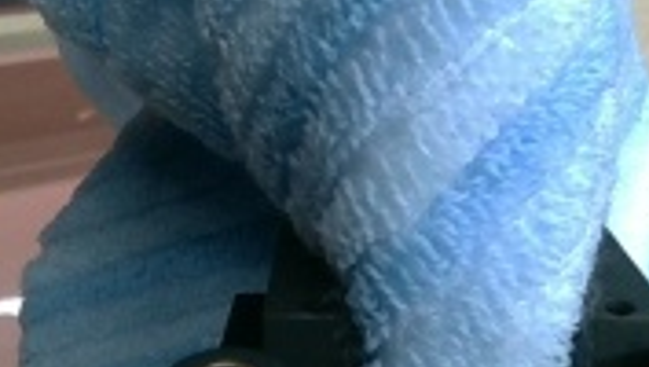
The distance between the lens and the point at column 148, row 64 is 9.7 centimetres.
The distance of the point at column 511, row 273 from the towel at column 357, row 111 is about 2.1 centimetres.
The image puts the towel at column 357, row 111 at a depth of 7.7 centimetres.
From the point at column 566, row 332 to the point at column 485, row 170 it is 1.8 centimetres.
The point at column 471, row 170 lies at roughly 7.5 centimetres from the camera.
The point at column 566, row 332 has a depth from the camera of 7.6 centimetres.
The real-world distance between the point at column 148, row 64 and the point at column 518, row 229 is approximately 4.9 centimetres.
